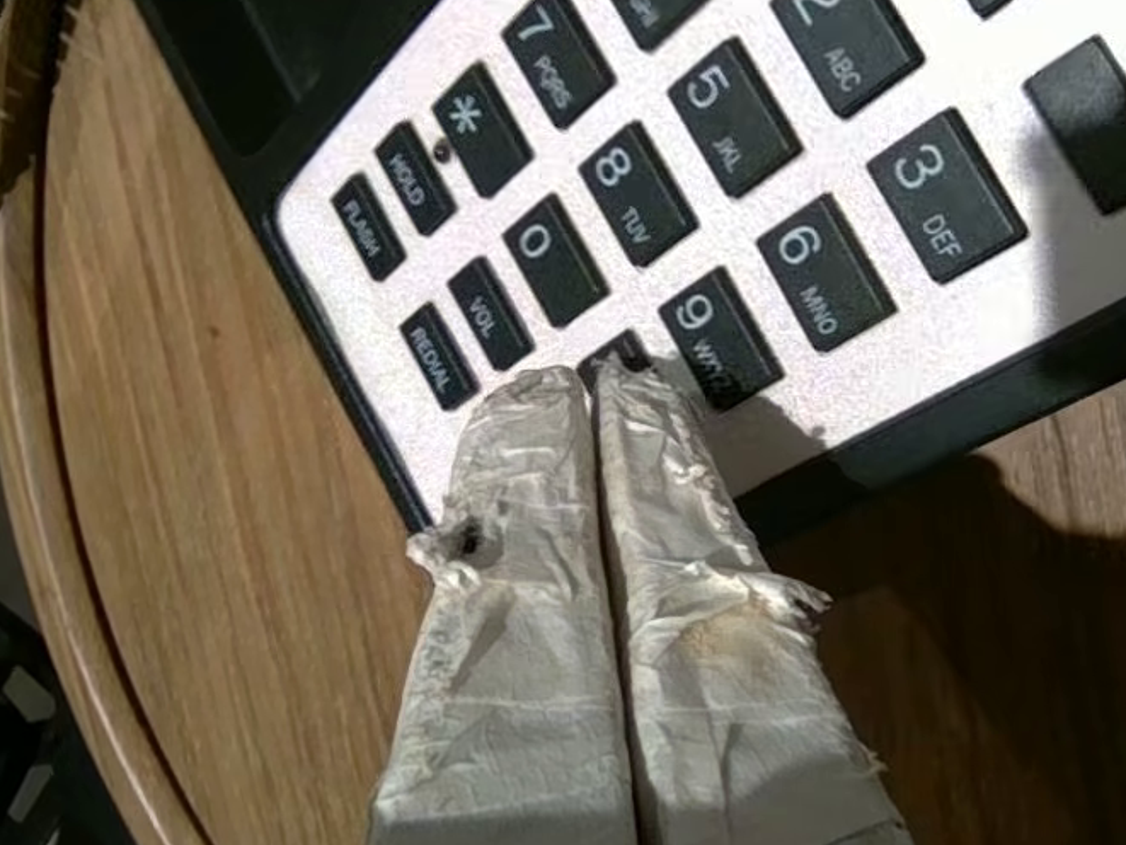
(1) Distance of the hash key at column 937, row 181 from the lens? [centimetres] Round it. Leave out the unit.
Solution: 11
